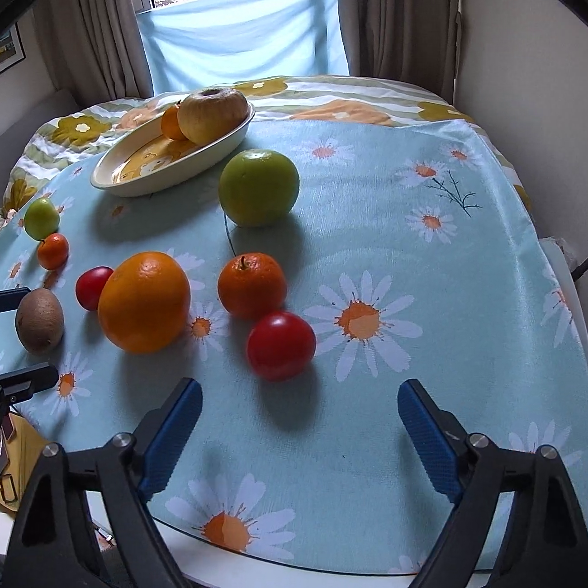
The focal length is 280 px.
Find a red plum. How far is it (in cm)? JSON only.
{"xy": [281, 344], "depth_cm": 11.8}
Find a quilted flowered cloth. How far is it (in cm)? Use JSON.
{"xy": [342, 97], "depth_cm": 72.2}
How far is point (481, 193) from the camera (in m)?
0.20
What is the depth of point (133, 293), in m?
0.11
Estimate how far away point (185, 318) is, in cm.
13.7
